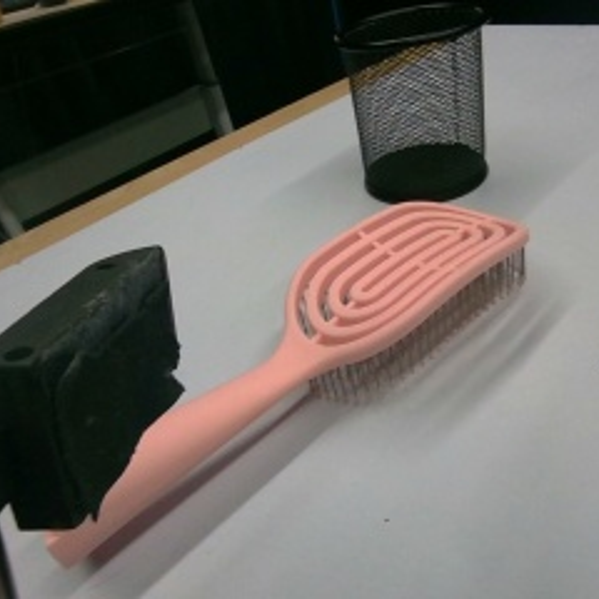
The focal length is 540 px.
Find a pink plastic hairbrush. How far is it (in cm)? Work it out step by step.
Position in the image: (420, 268)
Opposite edges: (50, 552), (487, 215)
Span in the image = sqrt((487 - 50)^2 + (552 - 215)^2) = 552 px
Real span ≈ 22.2 cm
Depth = focal length * real span / span in the image = 540 * 22.2 / 552 = 21.7 cm
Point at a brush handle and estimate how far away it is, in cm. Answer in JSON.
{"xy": [198, 428], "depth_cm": 19.2}
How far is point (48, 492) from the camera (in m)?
0.071
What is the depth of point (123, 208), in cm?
42.5
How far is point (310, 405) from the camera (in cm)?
22.3
